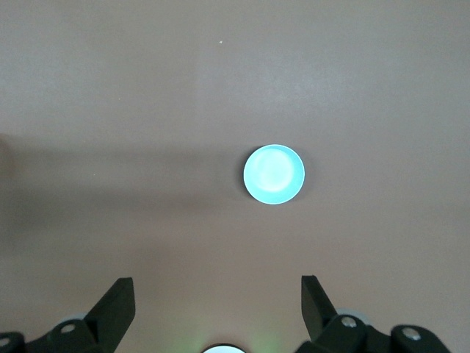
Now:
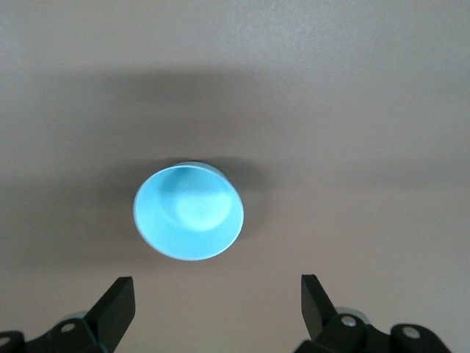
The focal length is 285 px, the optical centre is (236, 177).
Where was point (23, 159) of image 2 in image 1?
[176, 141]
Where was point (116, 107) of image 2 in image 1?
[236, 114]
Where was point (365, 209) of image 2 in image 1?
[373, 183]
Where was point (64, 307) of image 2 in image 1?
[172, 247]
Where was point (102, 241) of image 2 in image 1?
[209, 198]
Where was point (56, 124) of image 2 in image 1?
[200, 122]
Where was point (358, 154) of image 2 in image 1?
[369, 148]
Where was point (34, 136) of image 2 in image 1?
[186, 128]
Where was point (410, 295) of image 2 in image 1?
[404, 248]
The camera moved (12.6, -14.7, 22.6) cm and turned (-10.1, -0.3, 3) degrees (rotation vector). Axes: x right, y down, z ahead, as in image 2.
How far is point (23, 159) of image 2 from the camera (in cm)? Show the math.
Match in image 1: (176, 141)
Lens distortion: small
Corrected for the turn = (176, 141) rotated by (10.1, 0.3, -3) degrees = (172, 92)
Disparity in x = 172 - 23 = 149 px
Pixels from centre = 172 - 236 = -64 px
Depth = (focal length * move right - pixels from centre * move ahead) / disparity = (285 * 12.6 - (-64) * 22.6) / 149 = (3591 - (-1446.4)) / 149 = 5037.4 / 149 = 33.8 cm
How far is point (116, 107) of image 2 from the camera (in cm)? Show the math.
Match in image 1: (236, 114)
Lens distortion: small
Corrected for the turn = (236, 114) rotated by (10.1, 0.3, -3) degrees = (233, 59)
Disparity in x = 233 - 116 = 117 px
Pixels from centre = 233 - 236 = -3 px
Depth = (focal length * move right - pixels from centre * move ahead) / disparity = (285 * 12.6 - (-3) * 22.6) / 117 = (3591 - (-67.8)) / 117 = 3658.8 / 117 = 31.3 cm
